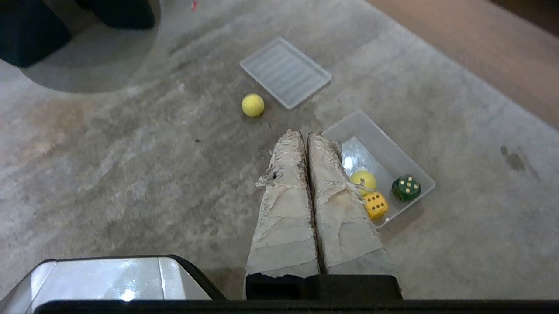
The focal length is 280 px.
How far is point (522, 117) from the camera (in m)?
0.767
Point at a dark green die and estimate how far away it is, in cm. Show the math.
Location: (406, 186)
Opposite edges: (394, 196), (417, 181)
Span in the image = sqrt((417 - 394)^2 + (196 - 181)^2) = 27 px
Real span ≈ 6.1 cm
Depth = focal length * real span / span in the image = 280 * 6.1 / 27 = 63.3 cm
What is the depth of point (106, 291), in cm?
42.9
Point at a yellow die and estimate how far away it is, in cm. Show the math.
Location: (375, 201)
Opposite edges: (372, 192), (380, 216)
Span in the image = sqrt((380 - 372)^2 + (216 - 192)^2) = 25 px
Real span ≈ 5.8 cm
Depth = focal length * real span / span in the image = 280 * 5.8 / 25 = 65.0 cm
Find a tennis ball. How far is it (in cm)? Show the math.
Location: (253, 101)
Opposite edges: (252, 93), (252, 117)
Span in the image = 117 - 93 = 24 px
Real span ≈ 6.9 cm
Depth = focal length * real span / span in the image = 280 * 6.9 / 24 = 80.5 cm
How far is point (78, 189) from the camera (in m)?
0.807
